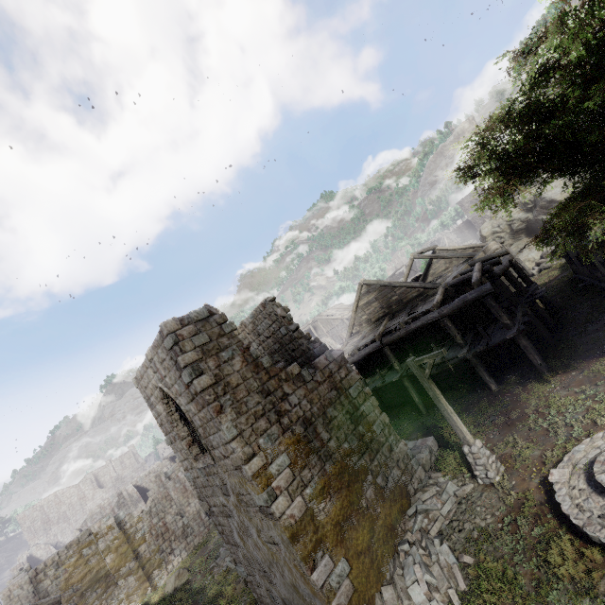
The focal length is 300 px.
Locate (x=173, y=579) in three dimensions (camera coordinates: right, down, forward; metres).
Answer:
(-8.13, 17.42, 19.06)

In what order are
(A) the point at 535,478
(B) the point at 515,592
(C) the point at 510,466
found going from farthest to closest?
(C) the point at 510,466 > (A) the point at 535,478 > (B) the point at 515,592

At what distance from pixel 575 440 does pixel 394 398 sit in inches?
509

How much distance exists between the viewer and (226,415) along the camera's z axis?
904 cm

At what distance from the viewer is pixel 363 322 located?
22.7 metres

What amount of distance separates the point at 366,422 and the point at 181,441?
23.5ft

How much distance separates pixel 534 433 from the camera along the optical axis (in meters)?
11.1

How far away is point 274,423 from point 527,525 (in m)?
7.53

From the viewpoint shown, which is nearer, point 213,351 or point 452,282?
point 213,351

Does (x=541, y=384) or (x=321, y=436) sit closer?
(x=321, y=436)

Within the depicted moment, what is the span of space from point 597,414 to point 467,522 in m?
5.50

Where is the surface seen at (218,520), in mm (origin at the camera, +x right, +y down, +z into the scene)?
(-3308, 8616, 11961)

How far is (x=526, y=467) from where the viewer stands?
32.8ft

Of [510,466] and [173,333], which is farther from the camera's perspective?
[510,466]

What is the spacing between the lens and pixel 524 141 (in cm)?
864

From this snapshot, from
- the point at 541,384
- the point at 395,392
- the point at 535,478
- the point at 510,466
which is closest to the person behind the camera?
the point at 535,478

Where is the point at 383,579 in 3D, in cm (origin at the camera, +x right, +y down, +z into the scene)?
(248, 848, 927)

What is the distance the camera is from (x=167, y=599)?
59.9 ft

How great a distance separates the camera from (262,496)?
8.54 meters

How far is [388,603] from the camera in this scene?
8469mm

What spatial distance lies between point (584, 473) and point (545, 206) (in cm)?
3079

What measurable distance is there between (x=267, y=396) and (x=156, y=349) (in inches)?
162

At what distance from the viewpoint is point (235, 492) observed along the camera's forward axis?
9781mm
